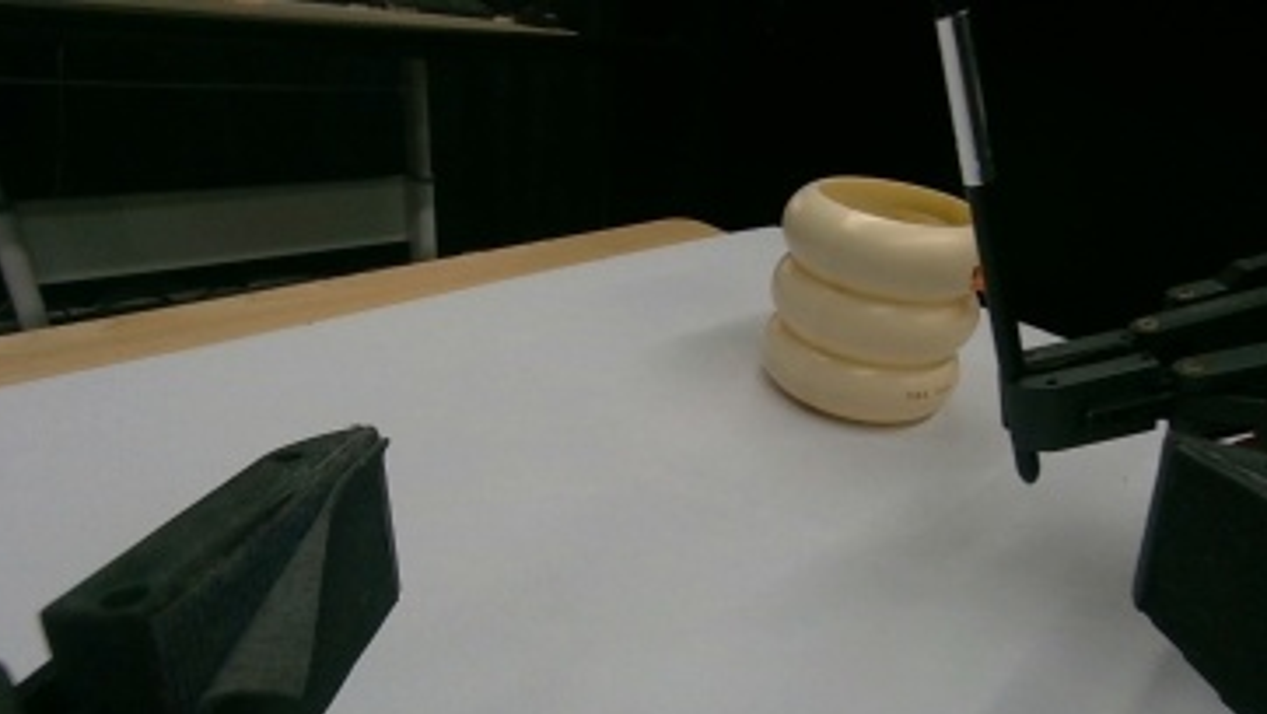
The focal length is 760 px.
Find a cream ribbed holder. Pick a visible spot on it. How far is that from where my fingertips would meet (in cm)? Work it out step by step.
Where the fingertips would meet: at (751, 471), depth: about 11.4 cm
Cream ribbed holder: at (873, 320), depth: about 34.1 cm
Forward = object depth - fingertip depth = 34.1 - 11.4 = 22.7 cm
Right of the fingertips: about 7.4 cm
Down from the fingertips: about -5.3 cm
Total distance = sqrt(forward^2 + right^2 + down^2) = sqrt(22.7^2 + 7.4^2 + (-5.3)^2) = 24.5 cm
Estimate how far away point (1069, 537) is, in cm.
31.8
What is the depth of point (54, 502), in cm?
26.1
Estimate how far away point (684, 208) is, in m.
1.39
